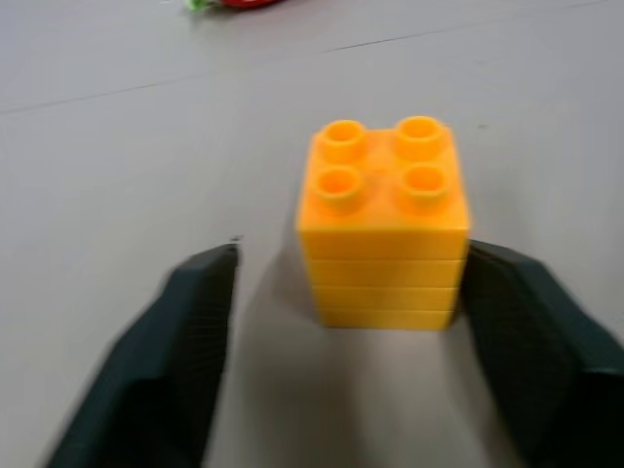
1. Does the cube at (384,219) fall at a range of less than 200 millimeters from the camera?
yes
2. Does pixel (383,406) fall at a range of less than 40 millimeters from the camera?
no
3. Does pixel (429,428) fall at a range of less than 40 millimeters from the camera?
no
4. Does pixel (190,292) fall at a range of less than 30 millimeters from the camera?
no
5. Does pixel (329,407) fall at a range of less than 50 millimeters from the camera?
no
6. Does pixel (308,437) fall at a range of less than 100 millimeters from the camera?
yes
